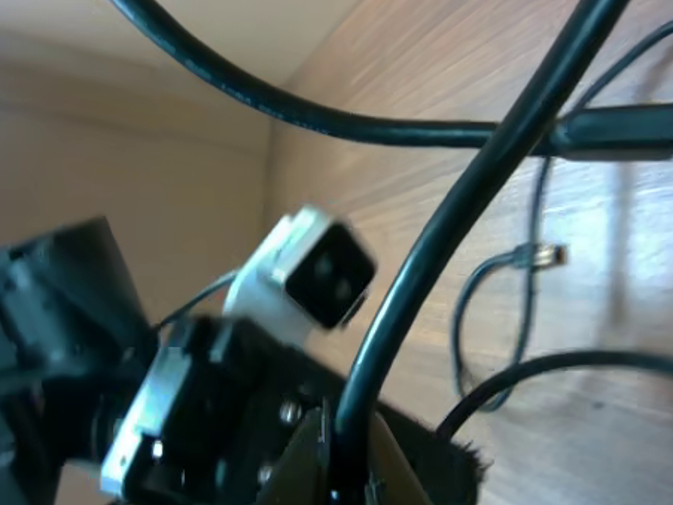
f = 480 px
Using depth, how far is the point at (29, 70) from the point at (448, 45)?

0.672m

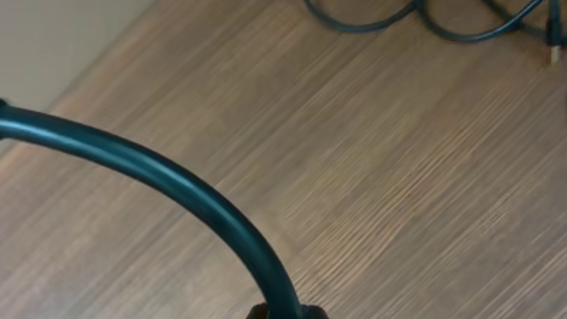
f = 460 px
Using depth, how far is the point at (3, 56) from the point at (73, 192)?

0.156m

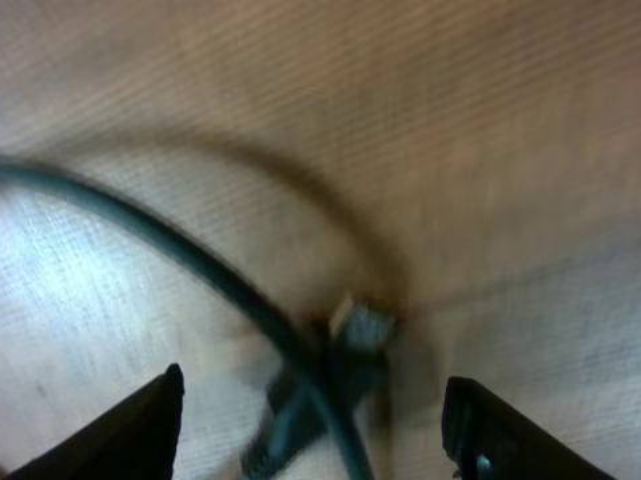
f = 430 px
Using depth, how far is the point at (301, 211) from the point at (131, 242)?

0.045m

